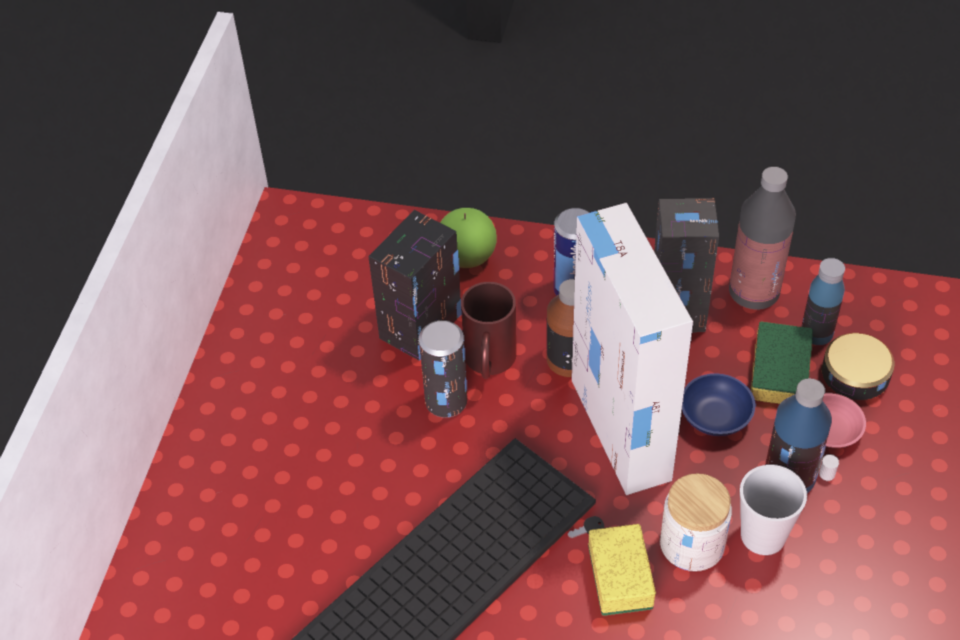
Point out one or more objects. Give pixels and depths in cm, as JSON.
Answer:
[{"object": "keyboard", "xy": [459, 554], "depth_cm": 169.9}, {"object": "sponge", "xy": [621, 570], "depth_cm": 165.3}]

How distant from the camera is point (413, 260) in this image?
5.851 ft

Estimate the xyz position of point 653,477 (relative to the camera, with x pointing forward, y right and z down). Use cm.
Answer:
(174.8, 20.5, 18.6)

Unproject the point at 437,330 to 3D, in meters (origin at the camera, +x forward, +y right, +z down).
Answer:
(1.753, -0.050, 0.012)

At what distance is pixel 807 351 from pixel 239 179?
0.779 m

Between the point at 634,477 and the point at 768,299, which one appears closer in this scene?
the point at 634,477

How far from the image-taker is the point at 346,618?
1.649 meters

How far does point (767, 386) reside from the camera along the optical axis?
1.814 m

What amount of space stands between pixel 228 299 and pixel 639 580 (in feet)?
2.243

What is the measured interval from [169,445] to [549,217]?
4.282ft

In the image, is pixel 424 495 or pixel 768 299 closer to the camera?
pixel 424 495

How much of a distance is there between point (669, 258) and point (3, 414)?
1445mm

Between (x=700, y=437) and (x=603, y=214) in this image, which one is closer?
(x=603, y=214)

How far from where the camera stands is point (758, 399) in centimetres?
183.5

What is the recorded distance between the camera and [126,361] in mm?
1684

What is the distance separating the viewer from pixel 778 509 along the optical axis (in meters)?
1.710

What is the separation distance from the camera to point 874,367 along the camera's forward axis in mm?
1822

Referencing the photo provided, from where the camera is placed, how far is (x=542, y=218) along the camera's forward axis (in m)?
2.962
